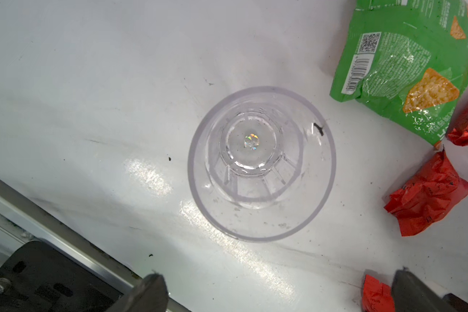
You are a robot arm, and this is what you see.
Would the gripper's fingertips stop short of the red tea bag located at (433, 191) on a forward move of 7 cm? yes
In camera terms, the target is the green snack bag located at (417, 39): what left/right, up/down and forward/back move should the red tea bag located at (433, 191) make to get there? left 4.6 cm, up 11.9 cm and back 4.7 cm
